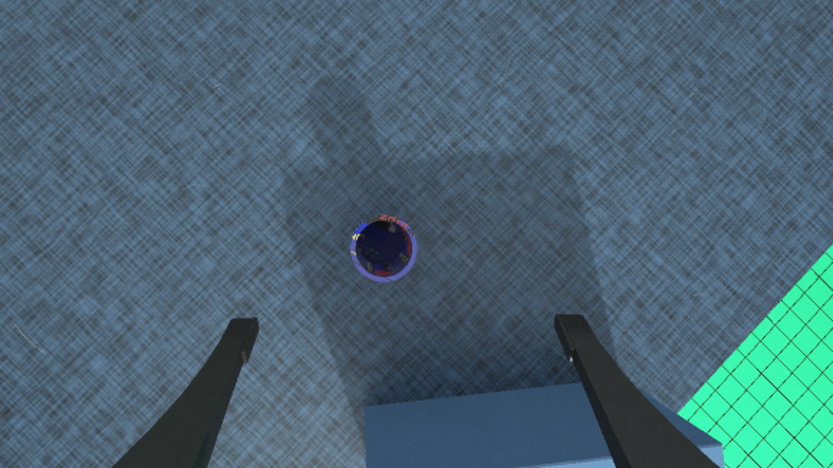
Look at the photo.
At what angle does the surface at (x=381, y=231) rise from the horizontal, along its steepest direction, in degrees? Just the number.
0
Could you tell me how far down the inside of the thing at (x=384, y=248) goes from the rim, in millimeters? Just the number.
42
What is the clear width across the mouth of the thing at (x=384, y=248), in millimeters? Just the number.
31
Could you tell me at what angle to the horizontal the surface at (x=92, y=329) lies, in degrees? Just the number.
0
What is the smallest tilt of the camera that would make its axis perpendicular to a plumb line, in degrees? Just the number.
83
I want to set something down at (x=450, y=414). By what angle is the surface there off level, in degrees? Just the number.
90
